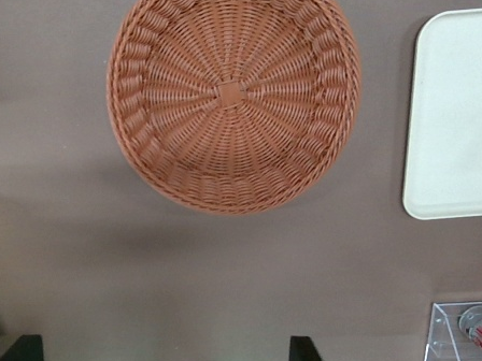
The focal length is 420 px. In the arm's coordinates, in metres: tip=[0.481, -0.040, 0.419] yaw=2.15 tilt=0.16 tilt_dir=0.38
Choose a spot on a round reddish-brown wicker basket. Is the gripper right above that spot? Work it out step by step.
Round reddish-brown wicker basket: at (235, 71)
Where the gripper would land: (198, 151)
Gap right in the image ~ 0.046 m
Gap up in the image ~ 0.100 m
Image right, in the arm's axes = (cos(yaw), sin(yaw)) = (cos(2.15), sin(2.15)) = (-0.547, 0.837)
Image up, in the arm's axes = (-sin(yaw), cos(yaw)) = (-0.837, -0.547)
Move = gap right * image right + gap up * image up = 0.046 * (-0.547, 0.837) + 0.100 * (-0.837, -0.547) = (-0.109, -0.016) m
New position = tip + move = (0.481, -0.040) + (-0.109, -0.016) = (0.372, -0.056) m
Length of the move = sqrt((-0.109)**2 + (-0.016)**2) = 0.110 m
Lined up (within 0.02 m)? 0.110 >= 0.02, so no
